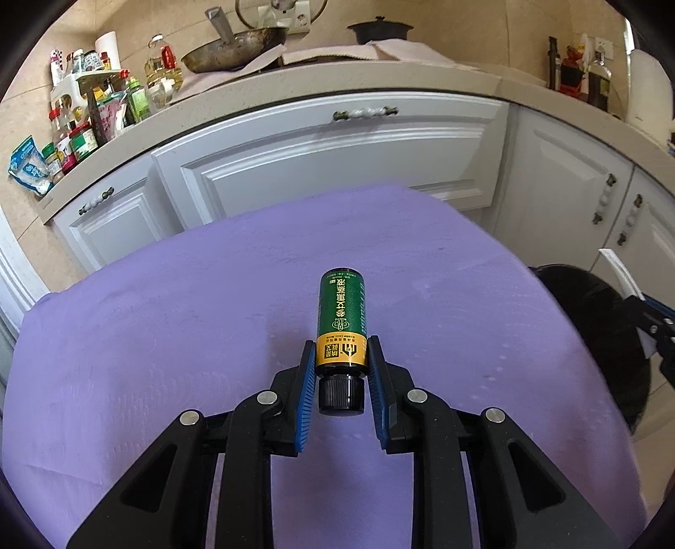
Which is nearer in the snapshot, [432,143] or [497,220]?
[432,143]

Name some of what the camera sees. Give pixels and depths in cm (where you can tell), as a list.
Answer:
- purple cloth (169, 338): 17.6 cm
- wok (236, 47)
- bin (591, 321)
- green bottle (343, 315): 11.6 cm

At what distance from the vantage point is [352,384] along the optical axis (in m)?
0.103

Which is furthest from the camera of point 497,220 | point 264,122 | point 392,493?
point 497,220

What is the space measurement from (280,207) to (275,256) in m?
0.086

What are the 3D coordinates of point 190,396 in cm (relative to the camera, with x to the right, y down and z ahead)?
(-10.2, 7.7, 14.1)

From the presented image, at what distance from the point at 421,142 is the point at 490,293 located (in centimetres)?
41.9

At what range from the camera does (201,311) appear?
0.193 meters

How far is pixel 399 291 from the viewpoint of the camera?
0.187 m

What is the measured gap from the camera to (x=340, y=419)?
129mm

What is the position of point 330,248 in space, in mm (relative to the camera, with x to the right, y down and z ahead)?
(-9, -32, 230)

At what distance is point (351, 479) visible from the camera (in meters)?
0.104

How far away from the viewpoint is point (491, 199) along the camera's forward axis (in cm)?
62.0

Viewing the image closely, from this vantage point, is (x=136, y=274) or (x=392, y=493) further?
(x=136, y=274)

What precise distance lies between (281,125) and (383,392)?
1.450 feet

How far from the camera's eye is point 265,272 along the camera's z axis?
8.58 inches

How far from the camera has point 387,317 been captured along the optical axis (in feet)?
0.567
